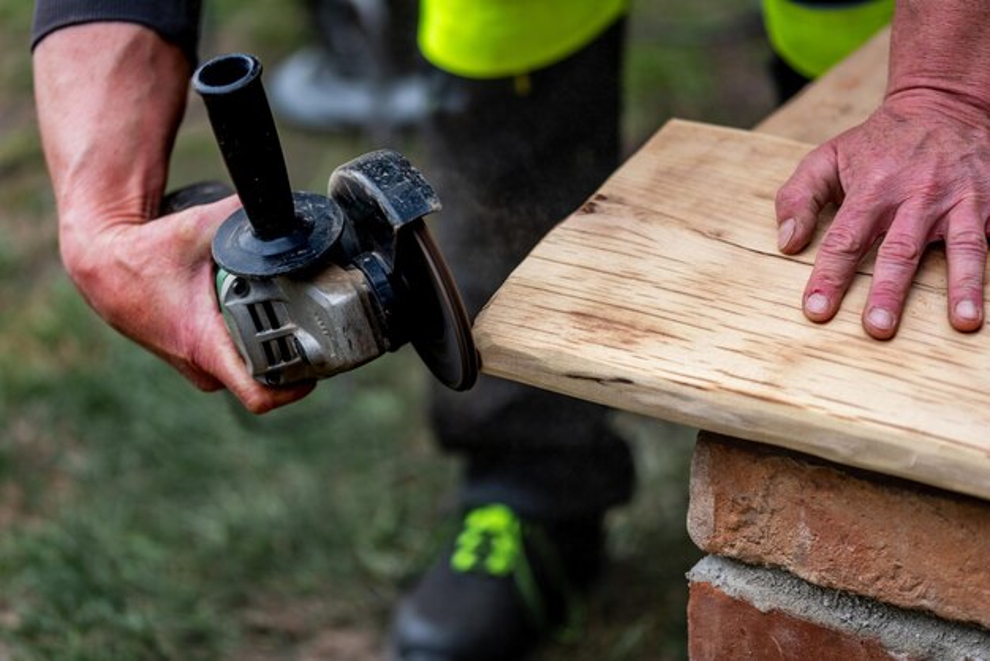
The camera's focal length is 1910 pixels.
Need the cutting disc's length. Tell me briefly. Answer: 0.12 m, roughly.
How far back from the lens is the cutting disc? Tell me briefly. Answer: Approximately 1.27 m.
